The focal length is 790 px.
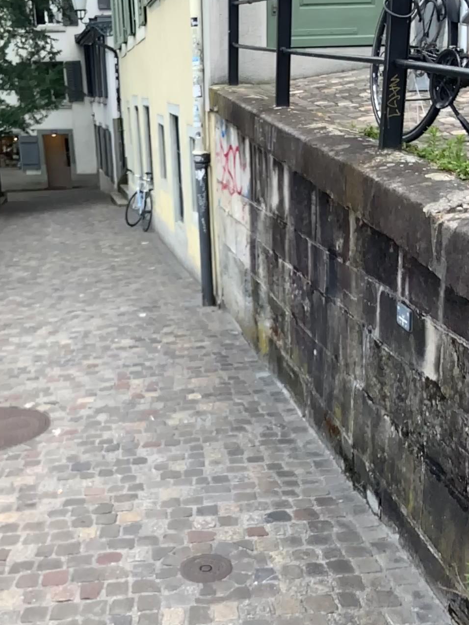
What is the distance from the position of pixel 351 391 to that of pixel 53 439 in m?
1.69

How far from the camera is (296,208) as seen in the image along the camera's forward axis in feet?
13.6

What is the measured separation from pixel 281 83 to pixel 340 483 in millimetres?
2500

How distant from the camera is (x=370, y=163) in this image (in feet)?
9.49

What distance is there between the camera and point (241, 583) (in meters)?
2.70

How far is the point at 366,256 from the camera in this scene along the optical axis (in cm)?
311

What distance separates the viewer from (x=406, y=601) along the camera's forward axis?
2.56 metres

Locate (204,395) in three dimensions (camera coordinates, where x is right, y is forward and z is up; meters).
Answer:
(-0.18, 4.76, -0.50)

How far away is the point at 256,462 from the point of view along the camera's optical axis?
12.4 feet

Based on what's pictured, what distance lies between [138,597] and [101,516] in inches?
26.2

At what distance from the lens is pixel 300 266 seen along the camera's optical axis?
4.13m

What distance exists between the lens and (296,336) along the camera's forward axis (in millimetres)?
4365

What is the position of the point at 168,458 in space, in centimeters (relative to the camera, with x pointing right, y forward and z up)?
(-33, 386, -72)

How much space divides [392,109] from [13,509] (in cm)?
227

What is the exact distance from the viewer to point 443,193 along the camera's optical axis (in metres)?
2.46

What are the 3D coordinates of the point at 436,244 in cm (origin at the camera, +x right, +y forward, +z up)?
(55, 220, 19)
